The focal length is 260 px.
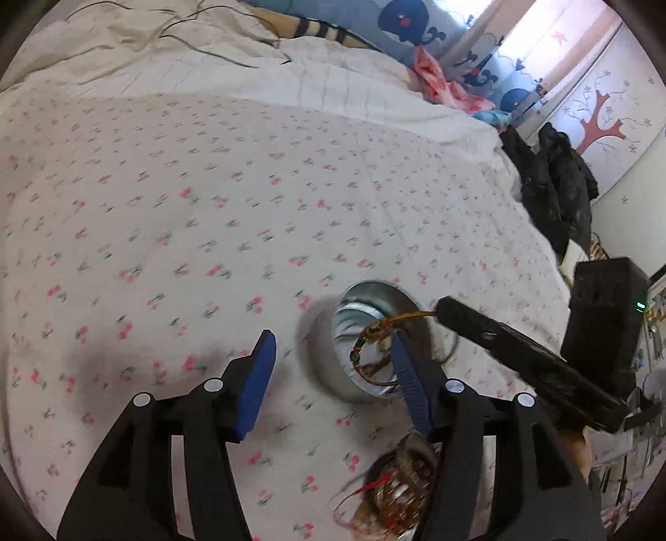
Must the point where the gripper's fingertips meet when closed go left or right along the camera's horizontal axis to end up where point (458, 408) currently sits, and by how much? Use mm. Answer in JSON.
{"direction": "right", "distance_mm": 39}

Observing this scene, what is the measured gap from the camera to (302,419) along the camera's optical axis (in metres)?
0.172

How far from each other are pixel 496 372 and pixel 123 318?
1.374ft

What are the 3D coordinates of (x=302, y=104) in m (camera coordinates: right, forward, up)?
(-0.055, 0.419, 0.324)

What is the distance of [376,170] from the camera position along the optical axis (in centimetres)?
37.3

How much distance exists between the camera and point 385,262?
28.8 centimetres

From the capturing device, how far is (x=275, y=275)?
0.221 meters

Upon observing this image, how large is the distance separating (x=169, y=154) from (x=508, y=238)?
0.623m

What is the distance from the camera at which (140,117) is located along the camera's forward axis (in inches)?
9.15

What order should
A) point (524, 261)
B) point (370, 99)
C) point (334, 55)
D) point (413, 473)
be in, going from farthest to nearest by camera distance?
point (334, 55) > point (370, 99) > point (524, 261) > point (413, 473)

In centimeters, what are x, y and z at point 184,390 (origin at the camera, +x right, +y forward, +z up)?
(-10.5, 14.8, -8.6)

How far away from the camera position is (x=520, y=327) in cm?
34.1

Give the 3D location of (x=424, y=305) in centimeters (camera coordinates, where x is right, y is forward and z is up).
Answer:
(10.5, 27.6, -3.8)

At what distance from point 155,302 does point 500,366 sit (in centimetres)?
40.9

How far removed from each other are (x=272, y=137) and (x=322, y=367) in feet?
0.970

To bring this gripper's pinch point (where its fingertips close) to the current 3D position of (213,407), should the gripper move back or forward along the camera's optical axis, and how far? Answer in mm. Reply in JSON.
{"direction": "back", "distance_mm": 64}

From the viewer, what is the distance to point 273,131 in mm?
319

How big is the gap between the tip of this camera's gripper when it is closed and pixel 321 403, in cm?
8.9

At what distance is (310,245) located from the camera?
25.8 centimetres

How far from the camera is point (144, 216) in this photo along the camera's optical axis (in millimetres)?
179

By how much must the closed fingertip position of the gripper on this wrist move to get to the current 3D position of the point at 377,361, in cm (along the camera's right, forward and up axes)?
(4.2, 8.6, -4.5)

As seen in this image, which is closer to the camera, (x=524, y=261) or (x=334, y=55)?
(x=524, y=261)

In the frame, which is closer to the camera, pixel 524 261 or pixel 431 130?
pixel 524 261

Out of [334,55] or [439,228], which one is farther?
[334,55]

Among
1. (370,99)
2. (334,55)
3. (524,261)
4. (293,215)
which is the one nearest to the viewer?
(293,215)

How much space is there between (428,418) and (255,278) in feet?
0.578

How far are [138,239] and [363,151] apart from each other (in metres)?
0.344
